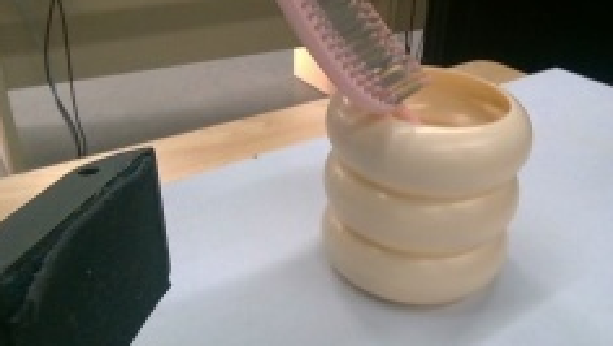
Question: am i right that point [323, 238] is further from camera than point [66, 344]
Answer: yes

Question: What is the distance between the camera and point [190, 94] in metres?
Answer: 2.282

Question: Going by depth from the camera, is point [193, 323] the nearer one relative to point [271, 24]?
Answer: yes

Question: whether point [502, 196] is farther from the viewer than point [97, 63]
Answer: no

